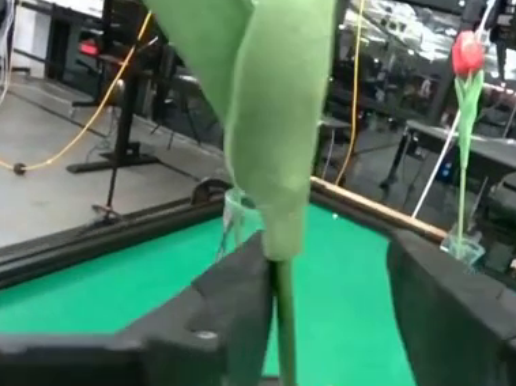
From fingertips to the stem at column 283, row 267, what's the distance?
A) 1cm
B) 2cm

B) 2cm

